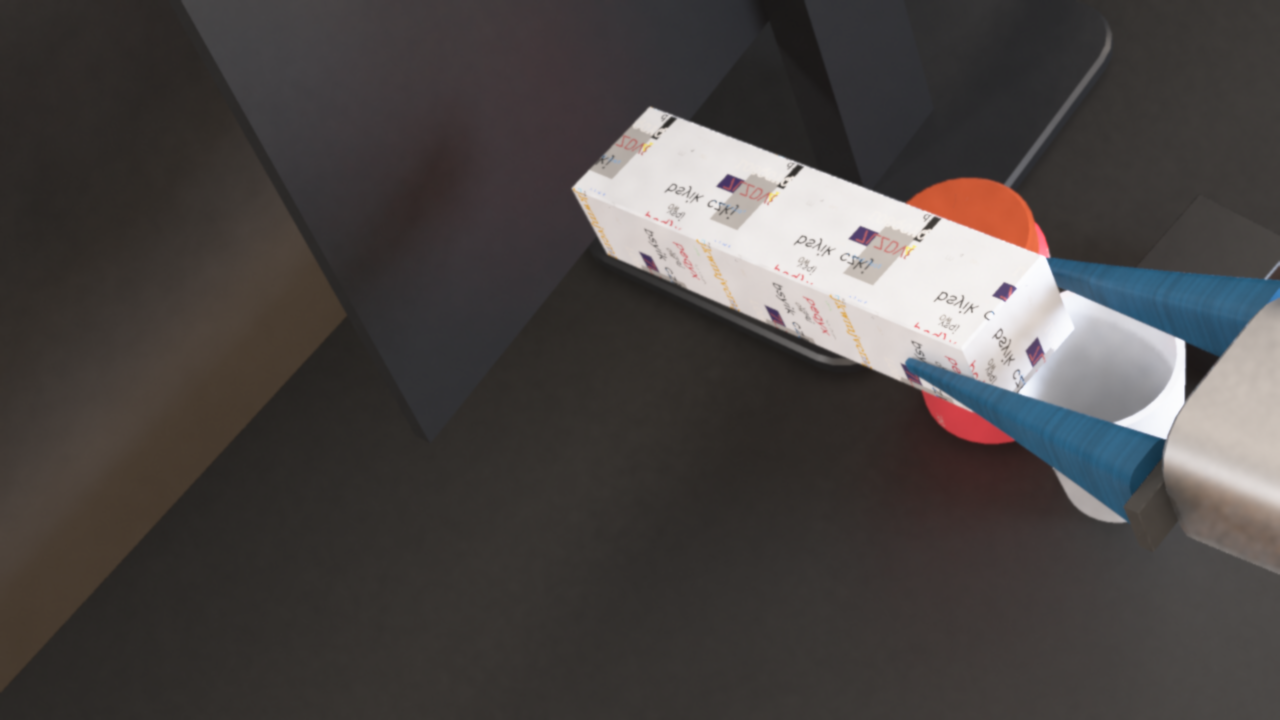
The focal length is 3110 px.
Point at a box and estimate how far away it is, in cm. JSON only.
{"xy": [823, 256], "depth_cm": 103.9}
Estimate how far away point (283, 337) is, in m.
1.505
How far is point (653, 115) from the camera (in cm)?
112.1
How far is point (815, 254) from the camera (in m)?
1.041
